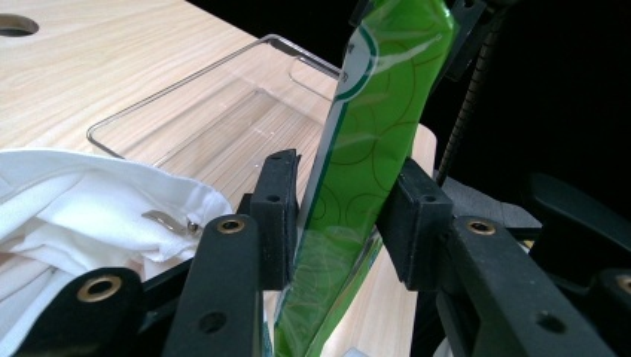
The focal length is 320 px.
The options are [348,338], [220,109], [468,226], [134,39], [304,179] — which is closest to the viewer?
[468,226]

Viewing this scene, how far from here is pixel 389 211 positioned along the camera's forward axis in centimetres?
9.4

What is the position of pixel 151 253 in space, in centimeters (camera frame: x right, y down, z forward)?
(-8.7, 4.1, 17.2)

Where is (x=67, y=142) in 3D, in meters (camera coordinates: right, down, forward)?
(-0.216, -0.031, 0.280)

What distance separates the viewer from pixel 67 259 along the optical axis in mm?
191

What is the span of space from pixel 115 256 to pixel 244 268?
0.560 ft

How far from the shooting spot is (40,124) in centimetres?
28.3

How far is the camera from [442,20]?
0.079m

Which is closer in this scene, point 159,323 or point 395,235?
point 159,323

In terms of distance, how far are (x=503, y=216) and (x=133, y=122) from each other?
146.7 cm

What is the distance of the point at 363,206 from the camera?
0.330ft

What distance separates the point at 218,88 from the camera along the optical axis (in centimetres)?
40.8

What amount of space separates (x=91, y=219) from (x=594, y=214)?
52.9 cm

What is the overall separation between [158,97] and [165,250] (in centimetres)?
24.5

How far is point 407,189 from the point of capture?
88 mm

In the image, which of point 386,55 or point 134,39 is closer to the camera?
point 386,55

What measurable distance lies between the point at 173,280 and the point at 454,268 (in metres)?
0.062

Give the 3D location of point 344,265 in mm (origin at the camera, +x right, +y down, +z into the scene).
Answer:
(10, 29, 107)

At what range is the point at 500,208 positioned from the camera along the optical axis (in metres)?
1.406

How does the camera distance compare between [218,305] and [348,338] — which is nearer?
[218,305]

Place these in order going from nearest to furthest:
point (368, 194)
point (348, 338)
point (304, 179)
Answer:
1. point (368, 194)
2. point (348, 338)
3. point (304, 179)

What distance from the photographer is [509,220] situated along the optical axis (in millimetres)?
1364
